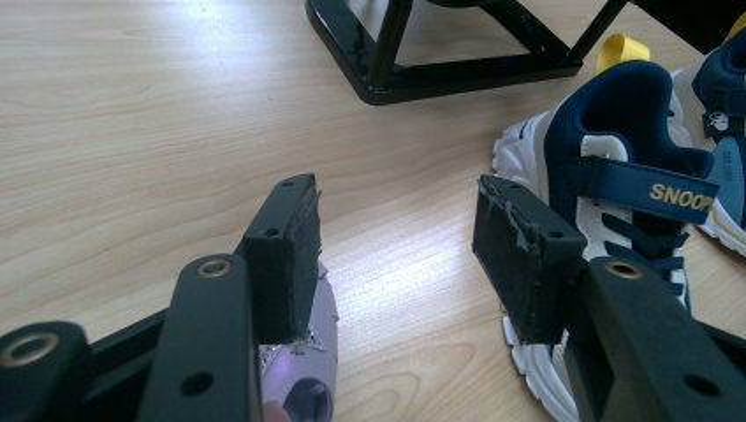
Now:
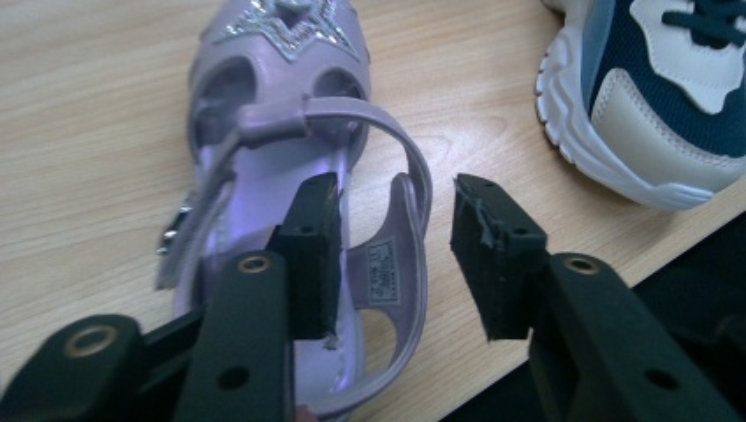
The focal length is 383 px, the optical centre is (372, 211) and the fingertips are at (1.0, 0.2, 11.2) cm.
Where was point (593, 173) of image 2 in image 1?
[558, 416]
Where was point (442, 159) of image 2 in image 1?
[411, 400]
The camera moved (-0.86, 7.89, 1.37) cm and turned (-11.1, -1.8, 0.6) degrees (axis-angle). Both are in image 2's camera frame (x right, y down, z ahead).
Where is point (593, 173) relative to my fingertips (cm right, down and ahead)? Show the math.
Match in image 1: (558, 416)
Lens distortion: small
Corrected for the turn = (558, 416) rotated by (11.1, 1.8, -0.6) degrees = (559, 329)
Shift in y = 329 − 173 = 156 px
Pixels from centre = 329 − 211 = 118 px
Depth = (focal length × move down − pixels from centre × move ahead) ÷ shift = (383 × 7.89 − 118 × 1.37) ÷ 156 = (3021.87 − 161.66) ÷ 156 = 2860.21 ÷ 156 = 18.3 cm
Right of the camera = (x − centre x) × depth ÷ focal length = (593 − 372) × 18.3 ÷ 383 = 10.6 cm
Down from the camera = (y − centre y) × depth ÷ focal length = (173 − 211) × 18.3 ÷ 383 = -1.8 cm
From the fingertips = (right, down, depth) − fingertips = (10.6, -1.8, 18.3) − (1.0, 0.2, 11.2) = (9.6, -2.0, 7.1) cm
Would the fingertips close on that exact spot? no
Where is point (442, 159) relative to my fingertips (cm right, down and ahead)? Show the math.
Match in image 1: (411, 400)
Lens distortion: small
Corrected for the turn = (411, 400) rotated by (11.1, 1.8, -0.6) degrees = (422, 315)
Shift in y = 315 − 159 = 156 px
Pixels from centre = 315 − 211 = 104 px
Depth = (focal length × move down − pixels from centre × move ahead) ÷ shift = (383 × 7.89 − 104 × 1.37) ÷ 156 = (3021.87 − 142.48) ÷ 156 = 2879.39 ÷ 156 = 18.5 cm
Right of the camera = (x − centre x) × depth ÷ focal length = (442 − 372) × 18.5 ÷ 383 = 3.4 cm
Down from the camera = (y − centre y) × depth ÷ focal length = (159 − 211) × 18.5 ÷ 383 = -2.5 cm
From the fingertips = (right, down, depth) − fingertips = (3.4, -2.5, 18.5) − (1.0, 0.2, 11.2) = (2.4, -2.7, 7.3) cm
Would the fingertips close on that exact spot? no
